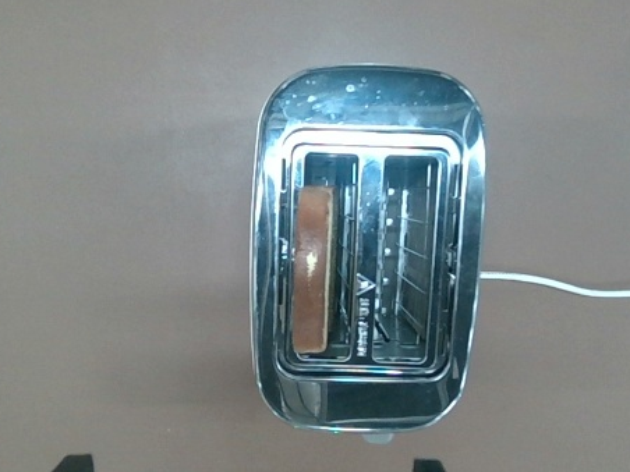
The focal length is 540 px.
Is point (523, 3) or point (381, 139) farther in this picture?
point (523, 3)

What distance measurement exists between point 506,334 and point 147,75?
44.4 cm

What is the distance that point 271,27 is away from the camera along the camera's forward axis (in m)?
0.53

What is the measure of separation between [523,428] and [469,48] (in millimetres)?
392

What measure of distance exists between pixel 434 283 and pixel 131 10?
1.275 ft

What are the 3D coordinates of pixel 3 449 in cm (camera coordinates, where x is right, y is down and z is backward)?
(-33.5, 22.9, -54.8)

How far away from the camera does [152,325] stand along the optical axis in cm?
54.4

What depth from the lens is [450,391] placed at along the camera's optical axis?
37.2cm

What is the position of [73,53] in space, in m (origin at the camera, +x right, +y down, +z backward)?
(-0.234, -0.176, -0.524)

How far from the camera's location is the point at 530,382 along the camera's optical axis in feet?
1.84

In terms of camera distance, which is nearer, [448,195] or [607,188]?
[448,195]

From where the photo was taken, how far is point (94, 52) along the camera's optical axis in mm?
525

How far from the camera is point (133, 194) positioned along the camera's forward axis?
0.54m

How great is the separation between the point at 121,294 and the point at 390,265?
275mm

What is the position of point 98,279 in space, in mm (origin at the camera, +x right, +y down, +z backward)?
(-221, 44, -539)

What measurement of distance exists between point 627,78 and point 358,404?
1.385ft

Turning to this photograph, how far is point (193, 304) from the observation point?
0.54m

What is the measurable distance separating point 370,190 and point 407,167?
39mm

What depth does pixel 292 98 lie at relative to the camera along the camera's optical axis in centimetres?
35.6

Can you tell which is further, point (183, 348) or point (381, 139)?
point (183, 348)

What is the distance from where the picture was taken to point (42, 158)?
0.53 meters
